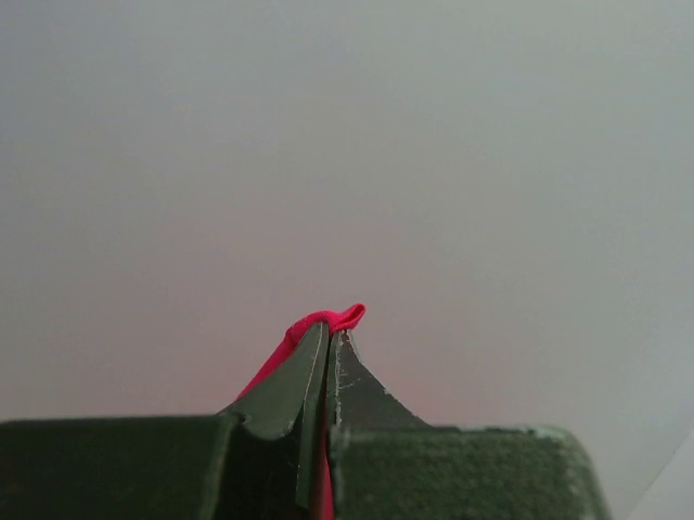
Q1. Which one is deeper in the image, pixel (551,308) or pixel (240,295)?
A1. pixel (551,308)

Q2. Which is farther out, pixel (75,393) or pixel (537,413)?
A2. pixel (537,413)

Q3. Along the viewing direction, how far away is pixel (112,121) in centimeters? Number only.
A3. 32.9

